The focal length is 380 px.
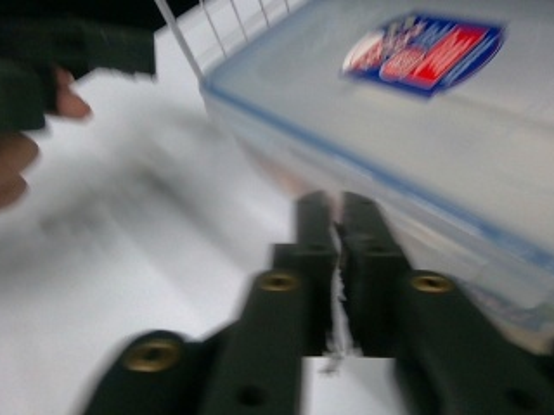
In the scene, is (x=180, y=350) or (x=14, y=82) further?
(x=14, y=82)

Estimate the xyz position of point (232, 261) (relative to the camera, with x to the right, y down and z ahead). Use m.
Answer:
(-0.025, 0.031, 0.216)

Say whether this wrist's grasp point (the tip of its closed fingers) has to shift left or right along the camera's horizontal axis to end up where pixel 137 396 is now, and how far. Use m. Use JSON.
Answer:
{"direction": "left", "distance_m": 0.034}

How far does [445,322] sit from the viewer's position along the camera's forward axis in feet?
0.20

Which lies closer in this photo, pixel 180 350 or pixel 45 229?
pixel 180 350

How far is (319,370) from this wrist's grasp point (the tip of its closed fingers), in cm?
8.3

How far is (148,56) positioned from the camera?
21.5 cm

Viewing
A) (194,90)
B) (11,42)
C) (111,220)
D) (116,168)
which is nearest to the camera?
(11,42)

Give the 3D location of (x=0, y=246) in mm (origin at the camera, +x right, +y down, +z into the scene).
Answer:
(-208, 29, 293)

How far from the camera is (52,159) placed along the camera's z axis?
1.169 ft

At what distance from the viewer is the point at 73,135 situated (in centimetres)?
37.4

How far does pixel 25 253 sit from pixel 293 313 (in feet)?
0.94

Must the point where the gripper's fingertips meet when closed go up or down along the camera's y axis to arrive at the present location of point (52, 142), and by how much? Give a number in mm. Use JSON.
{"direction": "up", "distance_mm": 70}

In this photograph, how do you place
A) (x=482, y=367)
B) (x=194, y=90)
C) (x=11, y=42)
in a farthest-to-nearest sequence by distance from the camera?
1. (x=194, y=90)
2. (x=11, y=42)
3. (x=482, y=367)

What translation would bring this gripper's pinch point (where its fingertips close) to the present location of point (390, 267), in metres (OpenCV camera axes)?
(0.008, 0.006, -0.038)

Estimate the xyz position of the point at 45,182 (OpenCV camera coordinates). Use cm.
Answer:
(-19.9, -2.2, 33.3)

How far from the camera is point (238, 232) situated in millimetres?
229

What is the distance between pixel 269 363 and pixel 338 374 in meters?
0.12

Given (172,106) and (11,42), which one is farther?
(172,106)

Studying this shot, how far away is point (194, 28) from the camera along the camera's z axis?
458 mm

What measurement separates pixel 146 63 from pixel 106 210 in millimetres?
118

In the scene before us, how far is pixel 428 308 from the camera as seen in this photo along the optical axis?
0.06 m

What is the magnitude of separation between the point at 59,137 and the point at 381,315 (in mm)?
397

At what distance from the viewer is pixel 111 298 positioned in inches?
8.93

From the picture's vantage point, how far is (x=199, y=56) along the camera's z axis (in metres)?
0.40

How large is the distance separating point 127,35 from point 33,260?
6.70 inches

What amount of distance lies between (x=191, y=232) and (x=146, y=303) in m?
0.05
